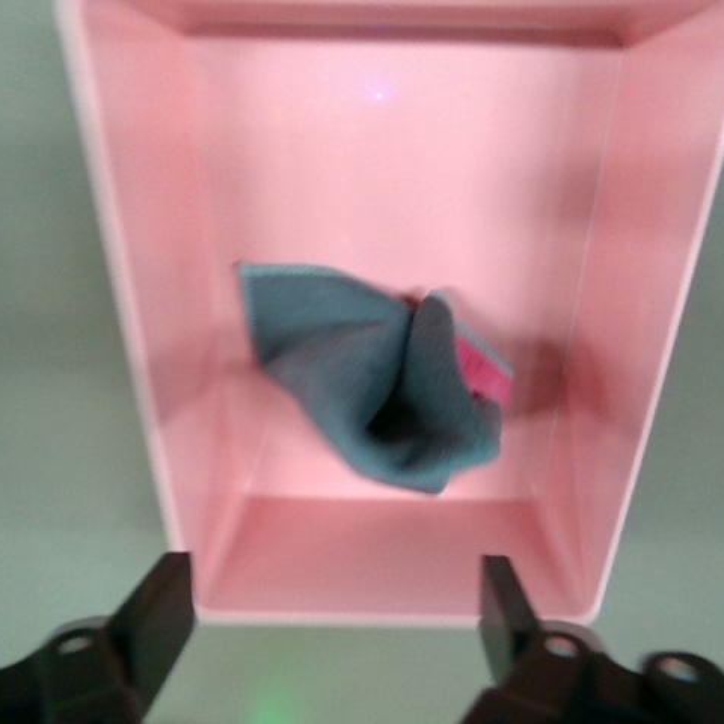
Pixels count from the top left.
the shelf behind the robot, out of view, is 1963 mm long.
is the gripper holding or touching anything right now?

no, the gripper is open and isn't holding anything.

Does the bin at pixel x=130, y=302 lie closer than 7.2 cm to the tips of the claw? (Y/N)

N

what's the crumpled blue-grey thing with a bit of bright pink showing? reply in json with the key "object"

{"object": "cloth"}

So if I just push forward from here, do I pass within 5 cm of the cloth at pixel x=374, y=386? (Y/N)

Y

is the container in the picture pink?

yes, the container is pink.

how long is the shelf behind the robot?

1963 mm long

